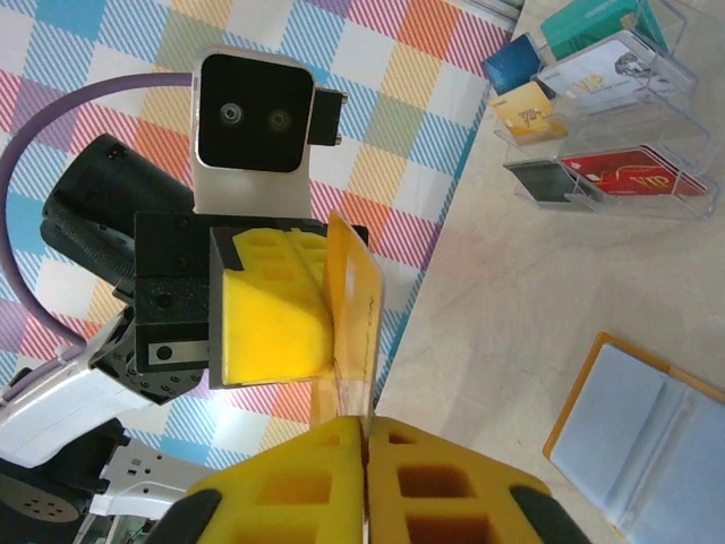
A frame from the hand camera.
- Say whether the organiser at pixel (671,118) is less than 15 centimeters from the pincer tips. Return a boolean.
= false
